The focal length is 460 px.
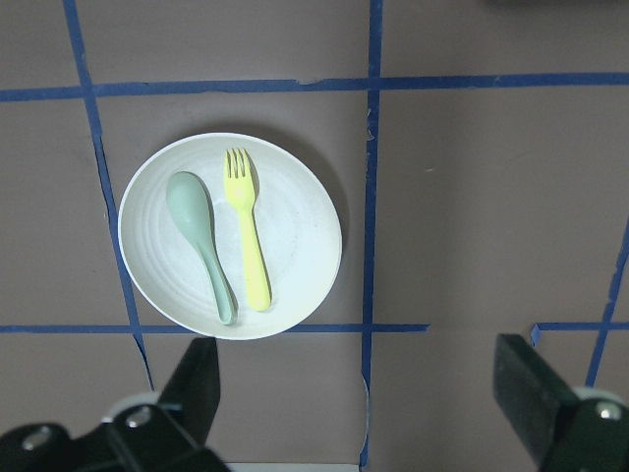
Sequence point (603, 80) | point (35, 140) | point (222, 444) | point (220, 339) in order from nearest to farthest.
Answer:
point (603, 80) → point (35, 140) → point (220, 339) → point (222, 444)

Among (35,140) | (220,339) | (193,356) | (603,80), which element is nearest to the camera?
(193,356)

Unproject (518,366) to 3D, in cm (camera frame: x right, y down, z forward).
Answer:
(5.4, 3.6, 12.6)

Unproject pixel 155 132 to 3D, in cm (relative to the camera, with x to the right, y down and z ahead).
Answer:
(-14.4, -8.8, 39.6)

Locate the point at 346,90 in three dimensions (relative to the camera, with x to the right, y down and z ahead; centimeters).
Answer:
(2.0, -11.8, 37.9)

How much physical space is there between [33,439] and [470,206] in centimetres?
38.2

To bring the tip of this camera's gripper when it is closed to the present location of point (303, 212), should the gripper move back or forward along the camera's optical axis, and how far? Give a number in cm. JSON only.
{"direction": "forward", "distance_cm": 25.7}

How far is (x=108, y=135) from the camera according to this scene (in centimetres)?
39.7

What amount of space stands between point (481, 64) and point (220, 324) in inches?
12.88

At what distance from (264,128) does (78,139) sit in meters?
0.164

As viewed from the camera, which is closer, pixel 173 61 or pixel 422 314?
pixel 173 61

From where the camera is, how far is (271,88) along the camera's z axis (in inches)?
14.95

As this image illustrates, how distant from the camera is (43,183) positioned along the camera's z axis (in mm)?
415

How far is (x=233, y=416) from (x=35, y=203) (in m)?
0.302

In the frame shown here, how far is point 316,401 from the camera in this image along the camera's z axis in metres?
0.508

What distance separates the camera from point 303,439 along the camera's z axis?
53.1cm

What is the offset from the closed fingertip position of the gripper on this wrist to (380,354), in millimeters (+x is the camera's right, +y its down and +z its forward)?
(49, 87, 322)

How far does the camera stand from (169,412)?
108mm

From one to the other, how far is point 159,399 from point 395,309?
0.369 meters

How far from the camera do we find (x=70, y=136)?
39.8 centimetres

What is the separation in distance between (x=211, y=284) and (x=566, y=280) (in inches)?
13.39

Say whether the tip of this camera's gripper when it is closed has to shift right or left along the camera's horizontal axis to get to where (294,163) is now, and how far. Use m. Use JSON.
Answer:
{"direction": "left", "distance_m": 0.035}

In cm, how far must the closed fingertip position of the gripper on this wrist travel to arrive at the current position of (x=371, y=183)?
26.6

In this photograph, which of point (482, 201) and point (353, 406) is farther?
point (353, 406)

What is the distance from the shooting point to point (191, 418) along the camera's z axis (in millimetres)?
115

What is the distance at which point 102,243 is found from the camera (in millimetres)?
438
